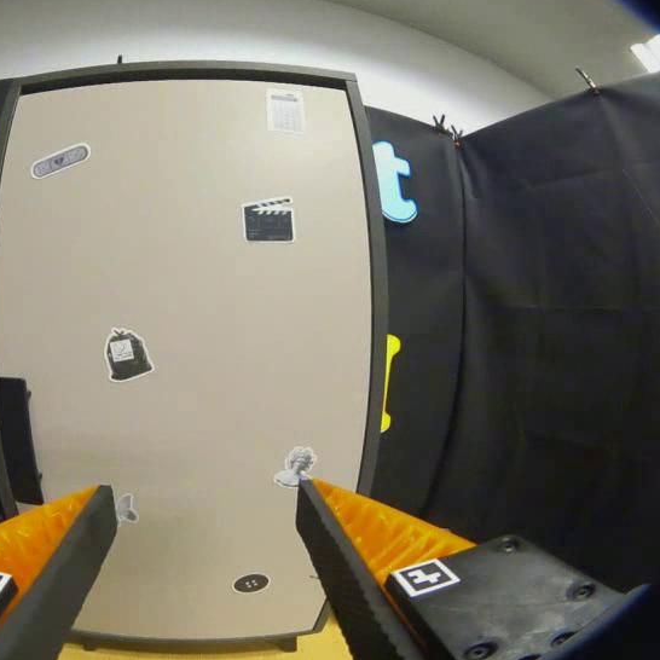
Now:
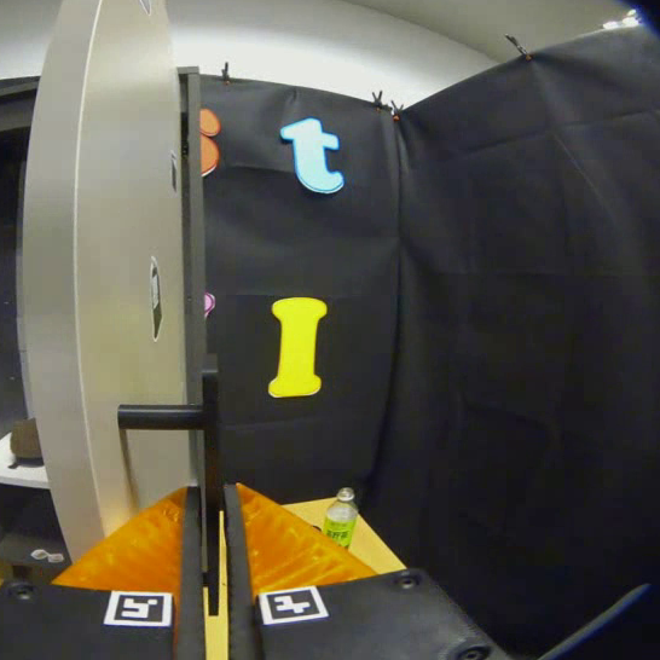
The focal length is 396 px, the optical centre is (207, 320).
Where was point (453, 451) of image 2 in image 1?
[511, 484]
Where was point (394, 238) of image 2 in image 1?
[460, 270]
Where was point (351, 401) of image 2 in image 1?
[412, 437]
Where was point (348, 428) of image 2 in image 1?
[407, 463]
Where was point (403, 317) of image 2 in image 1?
[465, 350]
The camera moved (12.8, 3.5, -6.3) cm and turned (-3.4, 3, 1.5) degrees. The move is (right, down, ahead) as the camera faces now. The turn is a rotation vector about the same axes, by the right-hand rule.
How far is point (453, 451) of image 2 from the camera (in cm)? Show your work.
Same point in image 1: (511, 484)
Lens distortion: too large to triangulate
Depth ≈ 90.9 cm
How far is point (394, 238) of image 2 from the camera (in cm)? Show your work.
Same point in image 1: (460, 270)
Lens distortion: too large to triangulate
Depth ≈ 111.7 cm
